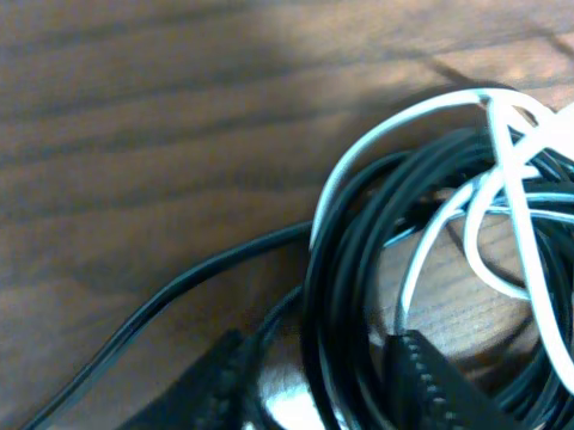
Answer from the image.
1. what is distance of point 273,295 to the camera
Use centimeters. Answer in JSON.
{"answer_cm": 10.2}
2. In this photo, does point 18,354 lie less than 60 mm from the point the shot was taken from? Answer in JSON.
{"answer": false}
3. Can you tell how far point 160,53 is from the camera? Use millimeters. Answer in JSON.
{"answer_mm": 97}
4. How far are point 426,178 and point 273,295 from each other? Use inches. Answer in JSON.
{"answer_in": 1.9}
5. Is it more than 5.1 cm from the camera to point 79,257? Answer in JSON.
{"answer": true}
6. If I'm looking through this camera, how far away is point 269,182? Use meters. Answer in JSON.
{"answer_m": 0.101}
